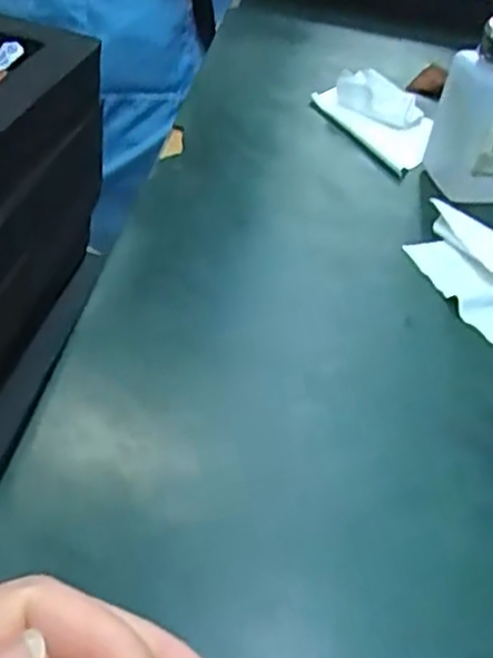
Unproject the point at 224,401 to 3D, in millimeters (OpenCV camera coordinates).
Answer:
(-10, 31, 346)

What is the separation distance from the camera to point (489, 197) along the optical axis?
495 millimetres

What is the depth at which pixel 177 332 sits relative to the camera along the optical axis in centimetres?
37.3

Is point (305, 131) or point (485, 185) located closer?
point (485, 185)

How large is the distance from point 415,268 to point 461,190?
0.275ft

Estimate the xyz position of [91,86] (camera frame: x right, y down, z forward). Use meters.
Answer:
(-0.070, -0.110, 0.350)

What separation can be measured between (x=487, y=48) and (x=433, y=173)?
0.084 meters

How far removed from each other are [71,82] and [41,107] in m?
0.029

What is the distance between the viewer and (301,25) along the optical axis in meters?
0.700

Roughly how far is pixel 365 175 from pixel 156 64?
44.0 centimetres

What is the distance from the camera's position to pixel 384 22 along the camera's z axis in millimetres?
758

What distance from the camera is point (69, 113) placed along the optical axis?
33.6 cm

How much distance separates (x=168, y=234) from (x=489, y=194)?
0.206 m

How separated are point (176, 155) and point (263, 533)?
0.953 ft

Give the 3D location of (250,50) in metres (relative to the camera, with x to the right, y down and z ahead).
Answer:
(0.004, -0.230, 0.645)

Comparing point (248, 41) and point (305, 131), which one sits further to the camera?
point (248, 41)

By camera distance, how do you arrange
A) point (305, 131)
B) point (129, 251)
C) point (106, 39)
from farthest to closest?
point (106, 39)
point (305, 131)
point (129, 251)

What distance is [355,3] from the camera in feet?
2.449

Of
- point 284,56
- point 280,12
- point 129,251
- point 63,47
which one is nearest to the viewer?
point 63,47

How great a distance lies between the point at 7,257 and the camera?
0.308 meters

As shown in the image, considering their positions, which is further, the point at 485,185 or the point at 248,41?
the point at 248,41

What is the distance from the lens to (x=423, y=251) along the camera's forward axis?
451 millimetres

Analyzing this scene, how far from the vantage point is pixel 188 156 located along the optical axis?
1.667 feet
